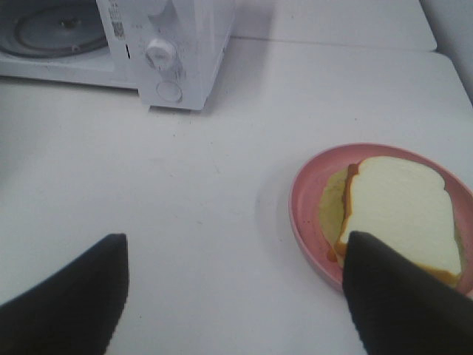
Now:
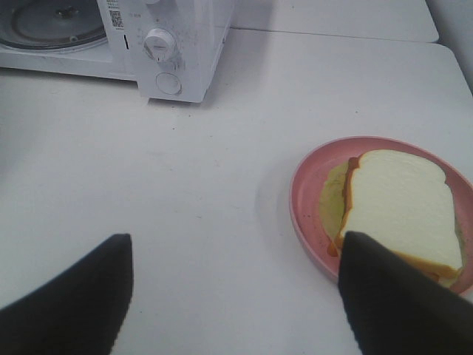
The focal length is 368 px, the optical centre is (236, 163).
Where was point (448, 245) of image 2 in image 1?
[448, 250]
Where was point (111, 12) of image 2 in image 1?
[113, 22]
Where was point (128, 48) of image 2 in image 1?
[129, 57]
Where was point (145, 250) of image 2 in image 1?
[145, 256]
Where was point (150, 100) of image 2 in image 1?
[151, 107]
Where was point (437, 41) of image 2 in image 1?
[435, 50]
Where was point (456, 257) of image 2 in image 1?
[455, 263]
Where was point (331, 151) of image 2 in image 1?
[330, 158]
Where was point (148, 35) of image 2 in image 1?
[150, 45]
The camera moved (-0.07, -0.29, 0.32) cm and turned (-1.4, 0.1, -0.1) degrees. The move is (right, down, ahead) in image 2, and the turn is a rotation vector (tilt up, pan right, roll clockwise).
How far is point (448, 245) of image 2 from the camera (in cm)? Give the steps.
In image 1: (448, 250)
Lens distortion: small
Corrected for the turn = (448, 250) rotated by (1.4, -0.1, 0.1) degrees = (446, 241)
Disparity in y = 241 - 245 = -4 px, too small to triangulate
Estimated depth ≈ 33.8 cm
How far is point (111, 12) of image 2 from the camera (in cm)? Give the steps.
In image 1: (113, 22)
Lens distortion: small
Corrected for the turn = (113, 22) rotated by (1.4, -0.1, 0.1) degrees = (111, 11)
Disparity in y = 11 - 12 = -1 px, too small to triangulate
Estimated depth ≈ 44.6 cm
